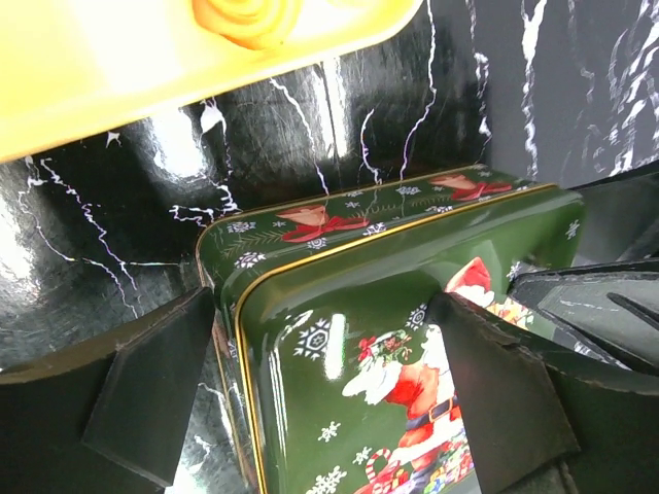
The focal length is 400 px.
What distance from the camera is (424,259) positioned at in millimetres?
138

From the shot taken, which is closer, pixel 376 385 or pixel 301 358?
pixel 301 358

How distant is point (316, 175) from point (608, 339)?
0.459ft

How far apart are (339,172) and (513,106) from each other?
115 millimetres

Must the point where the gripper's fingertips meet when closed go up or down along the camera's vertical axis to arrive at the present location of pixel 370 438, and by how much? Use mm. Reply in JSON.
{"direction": "down", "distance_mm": 56}

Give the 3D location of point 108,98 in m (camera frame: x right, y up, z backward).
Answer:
(-0.070, 0.048, -0.125)

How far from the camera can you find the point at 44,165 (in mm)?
128

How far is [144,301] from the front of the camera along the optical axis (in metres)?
0.162

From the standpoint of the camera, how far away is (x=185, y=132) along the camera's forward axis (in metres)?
0.145

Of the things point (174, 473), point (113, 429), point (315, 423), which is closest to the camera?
point (113, 429)

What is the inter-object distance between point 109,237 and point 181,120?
5.0 centimetres

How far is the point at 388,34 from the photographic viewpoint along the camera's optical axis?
0.154 m

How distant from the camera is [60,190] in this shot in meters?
0.133

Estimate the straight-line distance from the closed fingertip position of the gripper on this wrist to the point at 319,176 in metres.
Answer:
0.061

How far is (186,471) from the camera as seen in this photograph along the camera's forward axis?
0.208m

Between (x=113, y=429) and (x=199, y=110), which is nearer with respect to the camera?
(x=113, y=429)

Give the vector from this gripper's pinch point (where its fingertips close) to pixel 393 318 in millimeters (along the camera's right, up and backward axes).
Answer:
(24, -4, 11)

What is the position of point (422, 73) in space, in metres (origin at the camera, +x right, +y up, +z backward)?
(0.043, 0.082, -0.185)

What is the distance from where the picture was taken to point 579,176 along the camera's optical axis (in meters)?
0.282

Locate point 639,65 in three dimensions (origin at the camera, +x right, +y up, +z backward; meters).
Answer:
(0.208, 0.125, -0.267)

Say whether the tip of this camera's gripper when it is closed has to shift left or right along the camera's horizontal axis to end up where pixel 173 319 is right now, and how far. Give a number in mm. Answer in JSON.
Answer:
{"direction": "left", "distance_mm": 42}

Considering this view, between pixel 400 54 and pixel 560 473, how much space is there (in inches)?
6.48

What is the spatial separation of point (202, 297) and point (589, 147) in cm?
27.6

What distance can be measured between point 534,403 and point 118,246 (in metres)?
0.142

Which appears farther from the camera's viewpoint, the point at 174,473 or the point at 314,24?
the point at 314,24

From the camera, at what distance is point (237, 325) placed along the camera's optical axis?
0.120m

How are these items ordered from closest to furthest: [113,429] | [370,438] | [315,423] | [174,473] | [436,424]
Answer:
[113,429], [174,473], [315,423], [370,438], [436,424]
